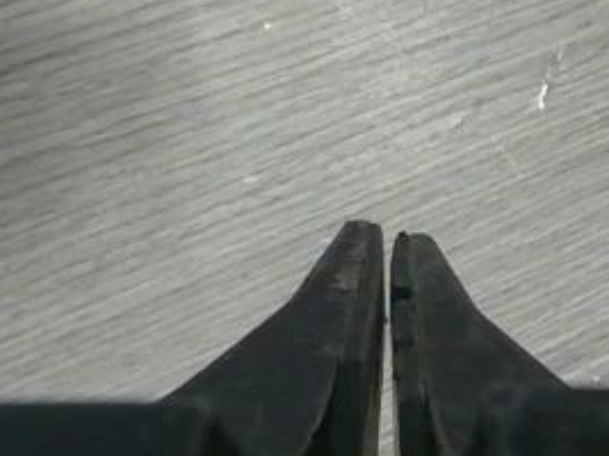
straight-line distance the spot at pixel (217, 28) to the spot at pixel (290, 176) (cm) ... 4.0
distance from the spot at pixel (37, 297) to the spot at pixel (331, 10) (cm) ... 9.2
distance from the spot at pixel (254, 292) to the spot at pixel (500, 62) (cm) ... 8.5
